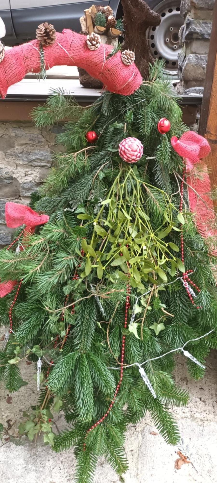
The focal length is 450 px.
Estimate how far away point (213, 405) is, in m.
1.468
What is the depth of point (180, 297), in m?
1.306
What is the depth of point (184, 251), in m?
1.267
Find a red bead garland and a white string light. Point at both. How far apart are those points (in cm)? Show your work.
Red bead garland: pixel (121, 372), depth ≈ 120.4 cm
White string light: pixel (160, 357), depth ≈ 127.7 cm
Gap in the image plane ≈ 11.6 cm
Depth gap = 127.7 - 120.4 = 7.3 cm
Total distance = √(gap in the image plane² + depth gap²) = √(11.6² + 7.3²) = 13.7 cm
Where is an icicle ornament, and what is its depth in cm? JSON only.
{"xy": [146, 380], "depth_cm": 119.4}
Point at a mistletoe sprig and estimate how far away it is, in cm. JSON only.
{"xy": [131, 234], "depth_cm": 116.2}
